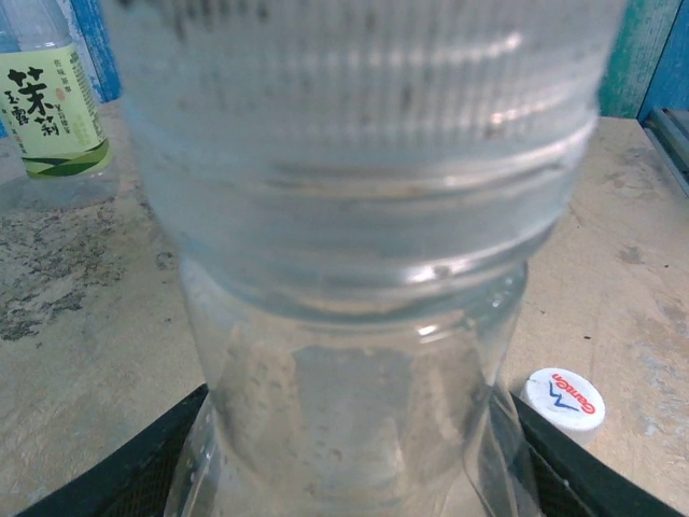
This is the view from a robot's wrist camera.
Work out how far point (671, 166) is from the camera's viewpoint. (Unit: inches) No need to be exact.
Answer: Maybe 16 inches.
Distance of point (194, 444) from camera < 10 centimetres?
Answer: Yes.
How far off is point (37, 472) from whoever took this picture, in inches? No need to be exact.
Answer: 6 inches, roughly.
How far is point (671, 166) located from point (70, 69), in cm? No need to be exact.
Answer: They're about 52 centimetres apart.
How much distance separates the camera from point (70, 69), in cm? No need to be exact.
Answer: I'd say 30 centimetres.
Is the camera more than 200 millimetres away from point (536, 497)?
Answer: No.
